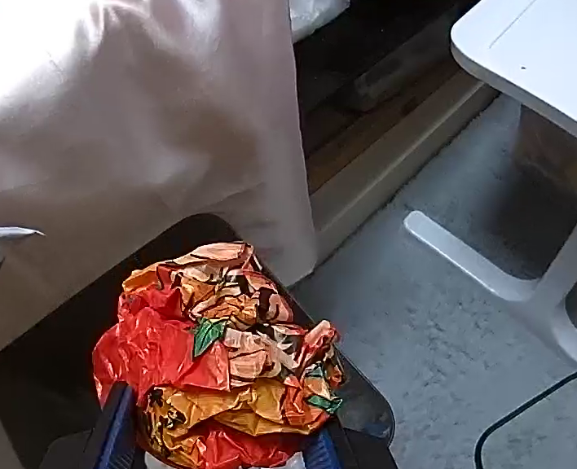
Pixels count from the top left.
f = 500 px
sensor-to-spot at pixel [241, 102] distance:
0.266 meters
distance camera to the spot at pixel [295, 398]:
0.094 meters
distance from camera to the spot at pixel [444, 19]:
0.474 meters
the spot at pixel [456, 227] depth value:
0.561 meters
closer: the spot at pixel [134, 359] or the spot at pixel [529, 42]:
the spot at pixel [134, 359]
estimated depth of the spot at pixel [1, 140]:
0.191 meters
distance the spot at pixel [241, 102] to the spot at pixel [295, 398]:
0.202 meters
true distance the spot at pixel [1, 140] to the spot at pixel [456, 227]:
0.490 meters
